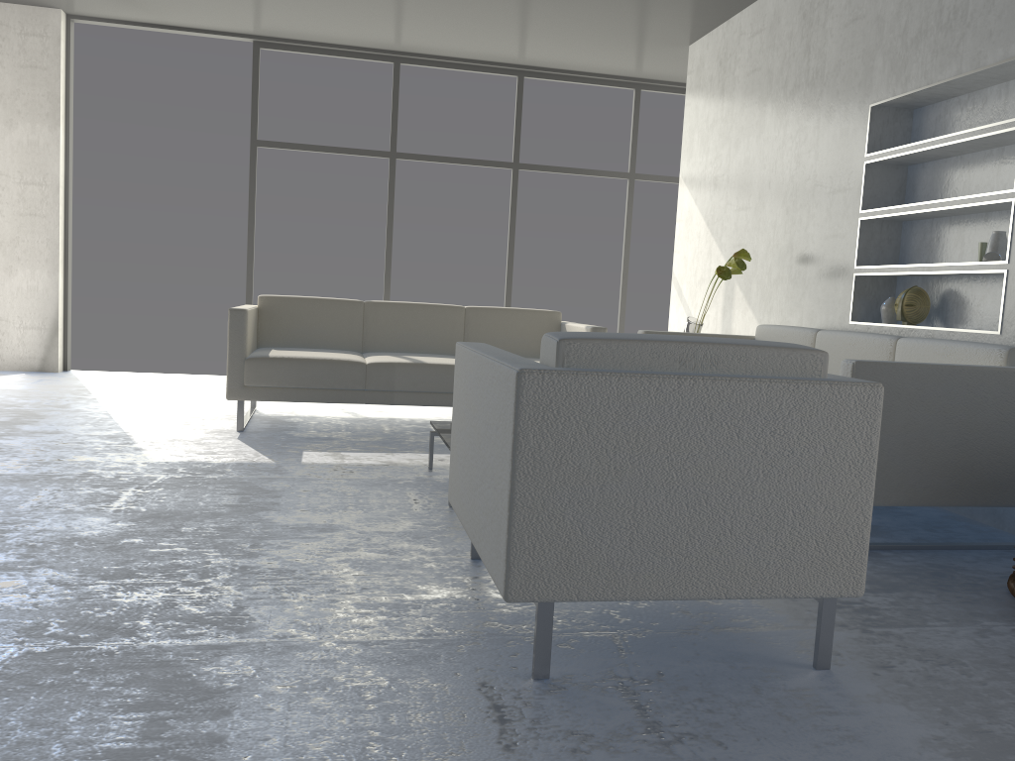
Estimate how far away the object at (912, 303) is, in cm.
379.6
